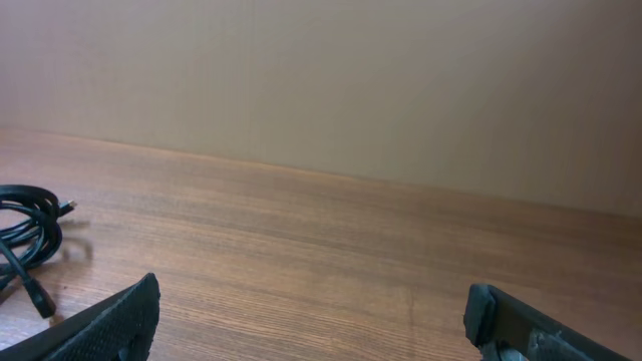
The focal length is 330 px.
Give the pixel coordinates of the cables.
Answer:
(24, 246)

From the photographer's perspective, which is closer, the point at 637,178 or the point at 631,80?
the point at 631,80

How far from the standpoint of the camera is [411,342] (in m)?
0.30

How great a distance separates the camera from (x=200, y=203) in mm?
491

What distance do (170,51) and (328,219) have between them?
42.3 centimetres

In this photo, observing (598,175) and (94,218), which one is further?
(598,175)

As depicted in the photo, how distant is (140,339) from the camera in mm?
85

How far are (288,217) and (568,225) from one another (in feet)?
1.52

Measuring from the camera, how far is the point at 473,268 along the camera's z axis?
0.41m

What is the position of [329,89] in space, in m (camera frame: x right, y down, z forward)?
(0.021, -0.159, 0.575)

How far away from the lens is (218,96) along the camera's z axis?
0.61m

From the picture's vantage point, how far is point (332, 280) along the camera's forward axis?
36.8cm

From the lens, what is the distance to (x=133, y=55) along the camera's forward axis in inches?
23.80

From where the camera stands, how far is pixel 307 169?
643mm

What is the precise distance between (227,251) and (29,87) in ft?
2.03

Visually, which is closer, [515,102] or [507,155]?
[515,102]

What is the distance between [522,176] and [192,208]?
56.9cm

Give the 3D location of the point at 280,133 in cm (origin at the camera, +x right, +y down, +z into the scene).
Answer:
(-7.2, -8.7, 62.3)
